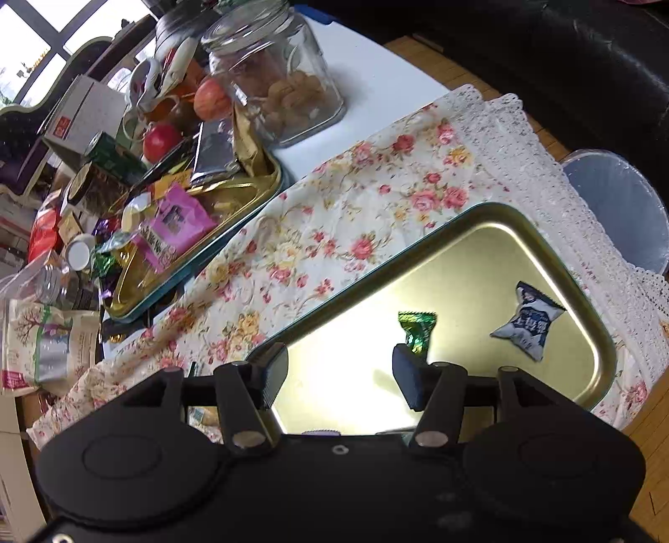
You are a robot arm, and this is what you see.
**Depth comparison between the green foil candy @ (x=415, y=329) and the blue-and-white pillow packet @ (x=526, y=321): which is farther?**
green foil candy

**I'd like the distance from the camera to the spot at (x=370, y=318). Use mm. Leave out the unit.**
283

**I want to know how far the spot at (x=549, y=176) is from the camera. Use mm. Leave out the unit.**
268

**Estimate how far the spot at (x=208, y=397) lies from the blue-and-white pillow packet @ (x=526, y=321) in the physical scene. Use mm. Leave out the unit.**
229

